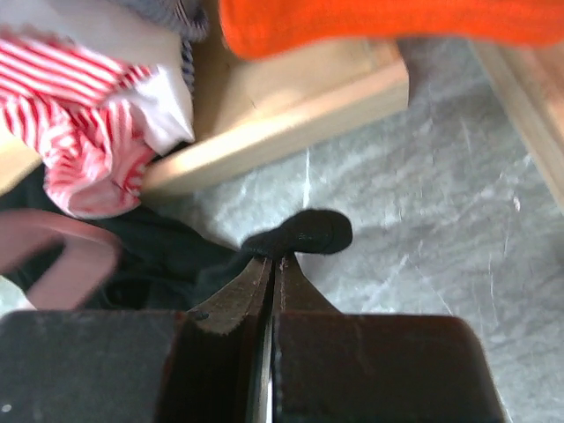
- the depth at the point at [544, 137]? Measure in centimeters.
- Roughly 21.7 cm
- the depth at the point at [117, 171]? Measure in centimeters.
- Roughly 25.8 cm
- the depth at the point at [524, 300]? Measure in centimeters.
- Roughly 23.5 cm
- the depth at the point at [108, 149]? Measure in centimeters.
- Roughly 24.9 cm
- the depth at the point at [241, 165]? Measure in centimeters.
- Roughly 29.3 cm
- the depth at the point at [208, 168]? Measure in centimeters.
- Roughly 28.0 cm
